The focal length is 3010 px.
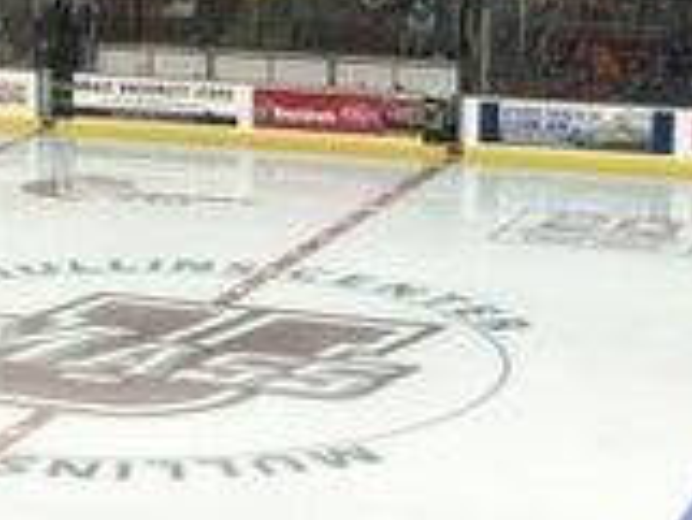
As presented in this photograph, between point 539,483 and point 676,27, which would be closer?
point 539,483

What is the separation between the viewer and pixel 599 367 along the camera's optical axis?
749 inches

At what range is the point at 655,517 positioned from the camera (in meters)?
15.7

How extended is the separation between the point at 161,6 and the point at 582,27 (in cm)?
416

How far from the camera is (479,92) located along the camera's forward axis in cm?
2733

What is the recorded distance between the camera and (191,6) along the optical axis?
2829cm

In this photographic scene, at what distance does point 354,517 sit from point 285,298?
5.64 metres

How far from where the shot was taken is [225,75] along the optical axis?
28.3 m

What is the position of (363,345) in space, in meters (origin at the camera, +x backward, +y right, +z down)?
(-19.48, 0.11, 0.55)

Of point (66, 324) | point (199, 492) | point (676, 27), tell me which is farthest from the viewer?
point (676, 27)

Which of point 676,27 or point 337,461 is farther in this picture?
point 676,27

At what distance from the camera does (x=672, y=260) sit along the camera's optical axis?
74.4ft

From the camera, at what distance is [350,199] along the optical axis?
82.5 ft

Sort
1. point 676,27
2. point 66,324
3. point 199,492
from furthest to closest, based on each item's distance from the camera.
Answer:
point 676,27 > point 66,324 > point 199,492

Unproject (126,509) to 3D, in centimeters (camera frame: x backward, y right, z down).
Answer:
(-1555, -113, 129)

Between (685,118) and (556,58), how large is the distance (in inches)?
49.1

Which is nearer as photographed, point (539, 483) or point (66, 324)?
point (539, 483)

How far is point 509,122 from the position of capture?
89.3 ft

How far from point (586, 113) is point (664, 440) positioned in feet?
32.6

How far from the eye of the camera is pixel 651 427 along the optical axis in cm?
1757

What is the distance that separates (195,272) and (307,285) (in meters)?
0.91

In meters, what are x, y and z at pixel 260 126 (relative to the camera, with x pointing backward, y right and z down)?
(-28.23, -0.80, -1.25)

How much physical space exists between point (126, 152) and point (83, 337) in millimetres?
8224
